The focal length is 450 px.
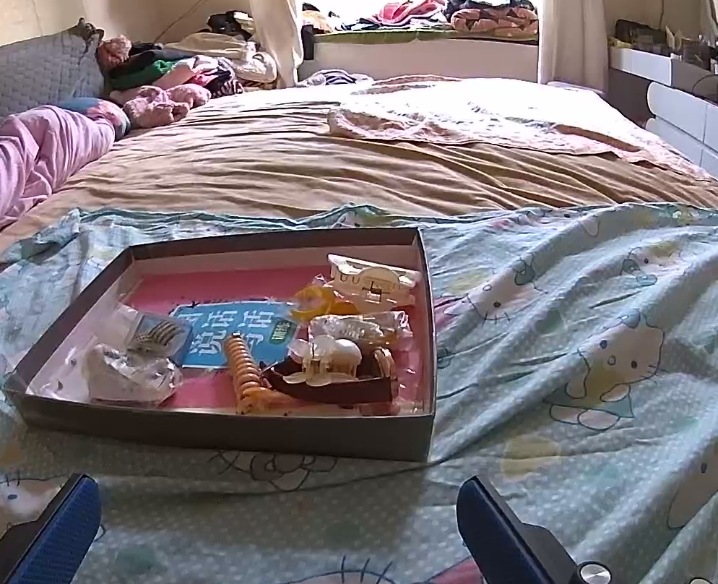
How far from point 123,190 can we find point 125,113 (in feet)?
2.863

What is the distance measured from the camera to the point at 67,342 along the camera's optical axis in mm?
321

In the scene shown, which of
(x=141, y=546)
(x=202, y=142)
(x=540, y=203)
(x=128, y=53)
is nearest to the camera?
(x=141, y=546)

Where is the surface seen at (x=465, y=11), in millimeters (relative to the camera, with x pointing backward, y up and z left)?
(-2340, 1774, -744)

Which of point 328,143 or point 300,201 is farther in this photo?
point 328,143

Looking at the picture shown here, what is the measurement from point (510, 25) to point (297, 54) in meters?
1.328

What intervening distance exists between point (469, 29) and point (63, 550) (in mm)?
2984

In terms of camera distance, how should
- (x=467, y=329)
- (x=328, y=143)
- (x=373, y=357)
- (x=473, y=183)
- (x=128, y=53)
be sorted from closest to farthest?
(x=373, y=357) < (x=467, y=329) < (x=473, y=183) < (x=328, y=143) < (x=128, y=53)

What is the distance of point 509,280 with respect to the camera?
0.358 metres

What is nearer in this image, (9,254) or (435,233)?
(435,233)

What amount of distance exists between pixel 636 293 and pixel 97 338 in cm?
46.0

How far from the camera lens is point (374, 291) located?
1.073 ft

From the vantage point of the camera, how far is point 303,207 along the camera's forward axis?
0.576 m

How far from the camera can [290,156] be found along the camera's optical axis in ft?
2.568

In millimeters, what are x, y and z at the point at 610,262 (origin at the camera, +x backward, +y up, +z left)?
(-371, 35, -239)

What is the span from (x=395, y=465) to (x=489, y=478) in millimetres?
53

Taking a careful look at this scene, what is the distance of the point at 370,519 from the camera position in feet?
0.662

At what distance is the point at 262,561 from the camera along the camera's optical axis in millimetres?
179

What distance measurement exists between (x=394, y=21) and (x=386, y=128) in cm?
228.3

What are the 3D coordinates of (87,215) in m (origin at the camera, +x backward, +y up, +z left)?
(-0.677, 0.153, 0.474)

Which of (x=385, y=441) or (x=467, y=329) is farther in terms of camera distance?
(x=467, y=329)

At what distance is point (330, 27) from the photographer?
2.595m

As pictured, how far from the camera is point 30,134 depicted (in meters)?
0.821
